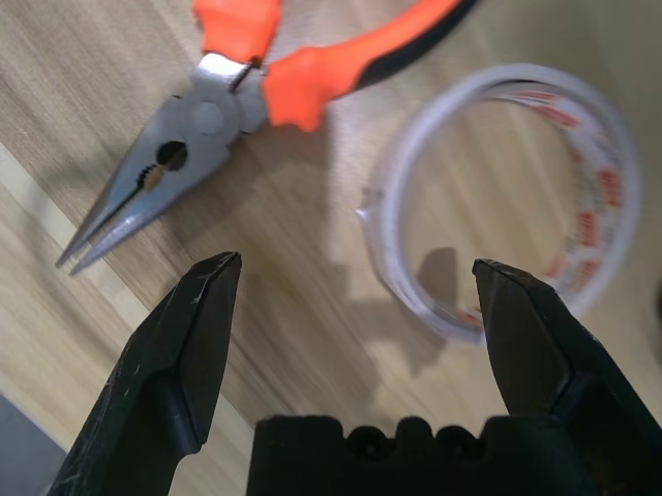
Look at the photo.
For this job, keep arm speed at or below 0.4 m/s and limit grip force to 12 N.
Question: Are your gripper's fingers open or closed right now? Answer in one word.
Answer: Open

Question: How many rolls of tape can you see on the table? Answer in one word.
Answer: One

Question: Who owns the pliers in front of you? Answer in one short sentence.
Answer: I can't tell who owns the pliers from the photo.

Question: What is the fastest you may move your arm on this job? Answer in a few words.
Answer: 0.4 m/s

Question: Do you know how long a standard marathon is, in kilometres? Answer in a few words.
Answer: About 42.2 kilometres

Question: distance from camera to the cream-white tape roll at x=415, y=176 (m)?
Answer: 0.138

